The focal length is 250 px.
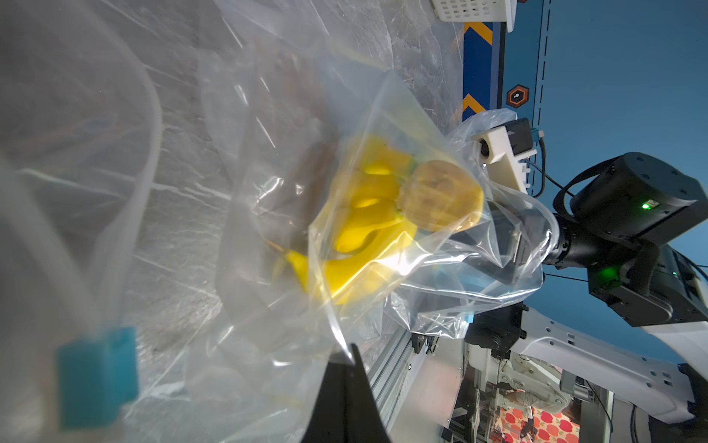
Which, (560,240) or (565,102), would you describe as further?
(565,102)

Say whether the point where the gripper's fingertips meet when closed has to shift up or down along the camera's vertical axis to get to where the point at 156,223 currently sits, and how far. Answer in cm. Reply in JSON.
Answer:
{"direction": "up", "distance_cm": 4.8}

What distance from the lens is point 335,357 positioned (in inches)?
3.36

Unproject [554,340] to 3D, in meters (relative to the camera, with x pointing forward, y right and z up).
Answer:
(0.396, 0.333, -0.185)

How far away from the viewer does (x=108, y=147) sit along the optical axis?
108 millimetres

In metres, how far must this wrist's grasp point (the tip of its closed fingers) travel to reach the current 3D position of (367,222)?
0.087

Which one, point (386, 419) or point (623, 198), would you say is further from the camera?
point (386, 419)

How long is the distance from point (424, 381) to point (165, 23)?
0.631 m

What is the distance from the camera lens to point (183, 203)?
13.4cm

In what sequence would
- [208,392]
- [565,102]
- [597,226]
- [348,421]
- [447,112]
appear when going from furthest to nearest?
[565,102] > [447,112] > [597,226] > [208,392] > [348,421]

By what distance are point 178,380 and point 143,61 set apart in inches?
6.12

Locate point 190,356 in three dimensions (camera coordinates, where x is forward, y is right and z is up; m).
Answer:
(0.143, -0.090, -0.075)

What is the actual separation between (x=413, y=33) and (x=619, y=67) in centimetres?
45.7

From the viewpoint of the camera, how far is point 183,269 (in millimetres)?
136

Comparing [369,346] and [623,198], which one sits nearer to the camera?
[623,198]

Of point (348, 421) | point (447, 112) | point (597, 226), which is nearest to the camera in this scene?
point (348, 421)

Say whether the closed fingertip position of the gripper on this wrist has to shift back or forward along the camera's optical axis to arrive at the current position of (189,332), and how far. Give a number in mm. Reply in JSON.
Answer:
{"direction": "forward", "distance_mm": 46}

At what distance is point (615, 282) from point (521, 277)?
0.414 feet

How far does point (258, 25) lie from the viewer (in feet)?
0.519

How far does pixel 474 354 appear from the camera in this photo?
3.138 ft

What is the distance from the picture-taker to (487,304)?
0.797ft

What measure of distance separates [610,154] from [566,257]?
1.406 ft

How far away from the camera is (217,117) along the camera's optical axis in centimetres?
14.4

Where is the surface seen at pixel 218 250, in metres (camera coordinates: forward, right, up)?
(0.150, -0.078, -0.019)

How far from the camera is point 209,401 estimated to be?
0.507ft

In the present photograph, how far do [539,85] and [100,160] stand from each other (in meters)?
0.743

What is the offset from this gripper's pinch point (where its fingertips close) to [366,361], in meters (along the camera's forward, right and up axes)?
(0.219, 0.026, -0.121)
